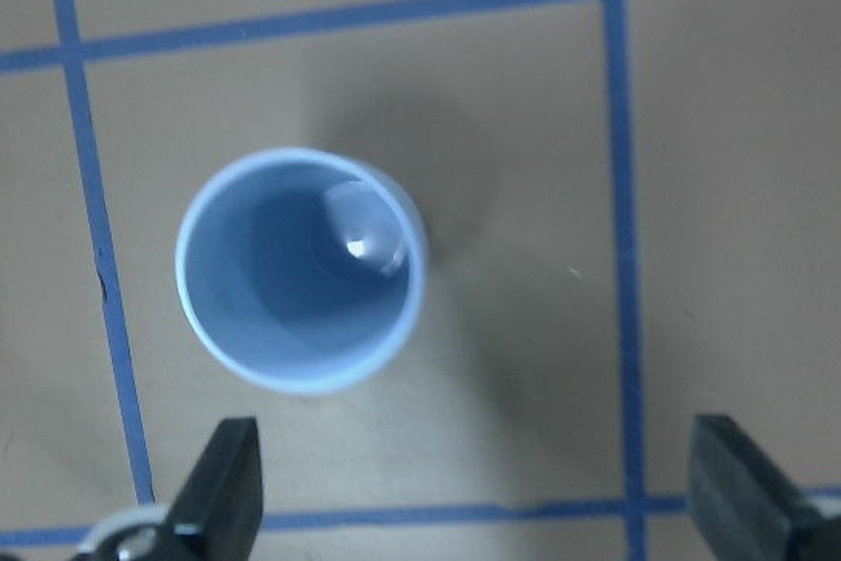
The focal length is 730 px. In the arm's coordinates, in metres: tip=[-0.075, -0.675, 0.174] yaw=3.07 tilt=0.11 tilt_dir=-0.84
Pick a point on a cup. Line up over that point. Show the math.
Cup: pixel (301, 251)
Spot straight below the gripper: (487, 298)
Error right in the image ≈ -0.082 m
Error up in the image ≈ 0.023 m
Image right, in the arm's axes = (cos(yaw), sin(yaw)) = (cos(3.07), sin(3.07)) = (-0.997, 0.072)
Image up, in the arm's axes = (-sin(yaw), cos(yaw)) = (-0.072, -0.997)
Move = error right × image right + error up × image up = -0.082 × (-0.997, 0.072) + 0.023 × (-0.072, -0.997) = (0.080, -0.029) m
New position = tip + move = (-0.075, -0.675) + (0.080, -0.029) = (0.005, -0.704) m
Distance to move = √(0.080² + (-0.029)²) = 0.085 m
Already lined up (within 0.02 m)? 0.085 ≥ 0.02, so no
